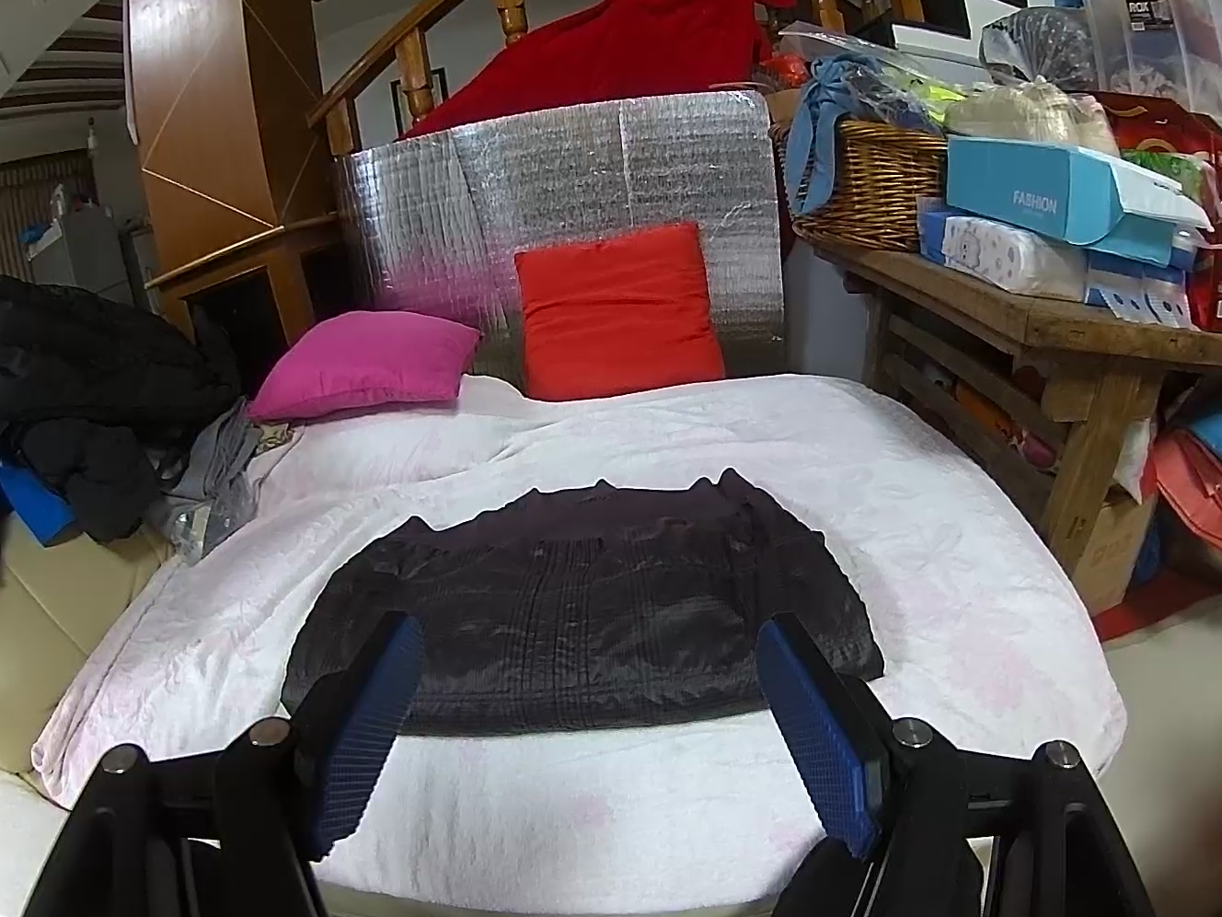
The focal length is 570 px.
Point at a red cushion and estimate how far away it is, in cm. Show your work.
Location: (617, 315)
Opposite edges: (523, 327), (708, 300)
Apparent span = √((708 - 523)² + (327 - 300)²) = 187 px
Actual span ≈ 39.3 cm
Distance = focal length × actual span / apparent span = 570 × 39.3 / 187 = 119.8 cm
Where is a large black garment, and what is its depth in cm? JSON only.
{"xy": [602, 606], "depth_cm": 45.1}
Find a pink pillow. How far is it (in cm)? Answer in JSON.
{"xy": [362, 357], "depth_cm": 90.7}
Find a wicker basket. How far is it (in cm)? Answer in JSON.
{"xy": [888, 166], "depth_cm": 70.5}
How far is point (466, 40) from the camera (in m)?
3.414
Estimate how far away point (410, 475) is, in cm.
89.4
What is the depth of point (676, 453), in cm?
79.9
